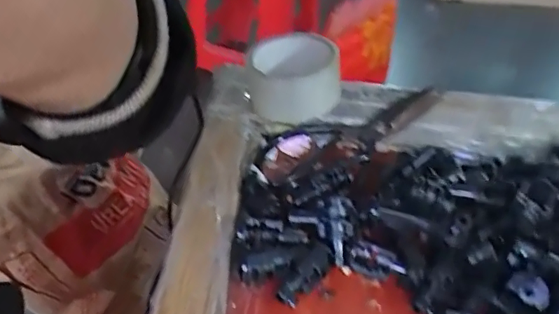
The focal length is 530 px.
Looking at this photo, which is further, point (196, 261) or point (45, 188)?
point (45, 188)

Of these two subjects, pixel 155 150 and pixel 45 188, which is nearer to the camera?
pixel 45 188

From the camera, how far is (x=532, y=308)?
1.194 feet

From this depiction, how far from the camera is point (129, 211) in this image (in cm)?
83.1

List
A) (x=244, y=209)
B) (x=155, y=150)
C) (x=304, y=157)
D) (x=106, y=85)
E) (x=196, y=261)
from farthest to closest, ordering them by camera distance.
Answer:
1. (x=155, y=150)
2. (x=304, y=157)
3. (x=244, y=209)
4. (x=196, y=261)
5. (x=106, y=85)

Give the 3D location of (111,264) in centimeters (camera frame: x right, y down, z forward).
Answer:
(-27.6, 17.6, 86.5)

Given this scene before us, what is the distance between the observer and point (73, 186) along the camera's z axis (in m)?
0.742

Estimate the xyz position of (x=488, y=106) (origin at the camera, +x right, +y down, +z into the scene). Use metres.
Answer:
(0.209, -0.050, 0.526)

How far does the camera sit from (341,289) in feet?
1.284

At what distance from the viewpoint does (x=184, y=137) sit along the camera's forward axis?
4.676ft

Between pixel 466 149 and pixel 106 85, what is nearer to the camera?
pixel 106 85

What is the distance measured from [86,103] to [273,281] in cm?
21.8

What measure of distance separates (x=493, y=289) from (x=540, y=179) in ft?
0.340

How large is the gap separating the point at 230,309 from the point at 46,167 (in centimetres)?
42.3

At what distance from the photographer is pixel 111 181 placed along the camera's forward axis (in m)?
0.794

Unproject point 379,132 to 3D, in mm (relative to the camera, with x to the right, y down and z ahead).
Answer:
(93, -23, 492)

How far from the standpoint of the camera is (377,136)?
50.2 centimetres

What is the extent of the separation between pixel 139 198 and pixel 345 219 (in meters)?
0.549

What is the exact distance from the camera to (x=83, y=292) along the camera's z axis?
0.861m

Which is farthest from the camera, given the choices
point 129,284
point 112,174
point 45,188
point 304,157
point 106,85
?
point 129,284

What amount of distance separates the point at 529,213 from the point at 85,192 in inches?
23.42

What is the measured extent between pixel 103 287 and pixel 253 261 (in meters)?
0.596

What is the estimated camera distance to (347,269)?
0.398m
